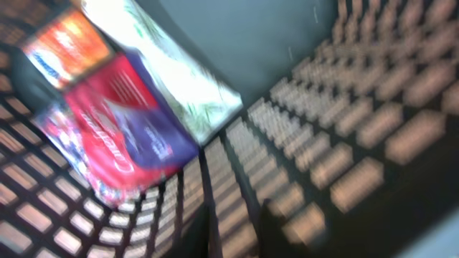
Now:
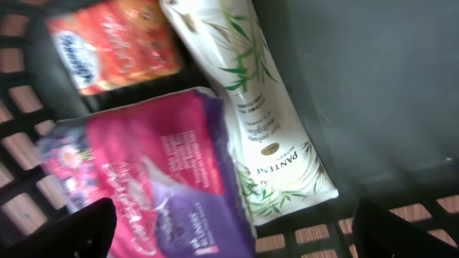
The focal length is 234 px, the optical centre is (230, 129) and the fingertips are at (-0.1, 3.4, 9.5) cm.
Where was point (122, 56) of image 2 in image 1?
[74, 54]
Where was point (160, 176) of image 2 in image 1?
[117, 108]
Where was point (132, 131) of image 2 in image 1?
[92, 87]
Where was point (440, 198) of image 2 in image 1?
[292, 69]
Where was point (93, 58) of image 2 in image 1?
[56, 61]
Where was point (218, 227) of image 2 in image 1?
[164, 132]
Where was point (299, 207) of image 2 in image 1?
[222, 119]
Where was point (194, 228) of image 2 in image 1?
[151, 138]
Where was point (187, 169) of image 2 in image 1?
[131, 98]
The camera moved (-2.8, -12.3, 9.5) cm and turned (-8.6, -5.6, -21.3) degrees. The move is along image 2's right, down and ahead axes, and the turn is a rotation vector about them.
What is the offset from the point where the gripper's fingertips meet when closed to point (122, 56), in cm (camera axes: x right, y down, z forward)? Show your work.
Same point in image 1: (74, 54)
Lens distortion: small
With the camera's turn undone = (74, 54) rotated by (8.6, 5.6, 21.3) degrees = (138, -31)
Disparity in y = -31 - 56 = -87 px
Pixels from centre = -31 - 129 = -160 px
Depth = (focal length * move down - pixels from centre * move ahead) / disparity = (234 * (-12.3) - (-160) * 9.5) / (-87) = (-2878.2 - (-1520)) / (-87) = -1358.2 / (-87) = 15.6 cm
Right of the camera = (x - centre x) * depth / focal length = (122 - 230) * 15.6 / 234 = -7.2 cm
Down from the camera = (y - centre y) * depth / focal length = (56 - 129) * 15.6 / 234 = -4.9 cm
From the fingertips = (right, down, depth) - fingertips = (-7.2, -4.9, 15.6) - (-0.1, 3.4, 9.5) = (-7.1, -8.3, 6.1) cm
Between the fingers? no
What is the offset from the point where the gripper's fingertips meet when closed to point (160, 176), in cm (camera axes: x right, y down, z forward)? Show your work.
Same point in image 1: (117, 108)
Lens distortion: small
With the camera's turn undone = (117, 108) rotated by (8.6, 5.6, 21.3) degrees = (161, 38)
Disparity in y = 38 - 176 = -138 px
Pixels from centre = 38 - 129 = -91 px
Depth = (focal length * move down - pixels from centre * move ahead) / disparity = (234 * (-12.3) - (-91) * 9.5) / (-138) = (-2878.2 - (-864.5)) / (-138) = -2013.7 / (-138) = 14.6 cm
Right of the camera = (x - centre x) * depth / focal length = (160 - 230) * 14.6 / 234 = -4.4 cm
Down from the camera = (y - centre y) * depth / focal length = (176 - 129) * 14.6 / 234 = 2.9 cm
From the fingertips = (right, down, depth) - fingertips = (-4.4, 2.9, 14.6) - (-0.1, 3.4, 9.5) = (-4.3, -0.5, 5.1) cm
Between the fingers? no
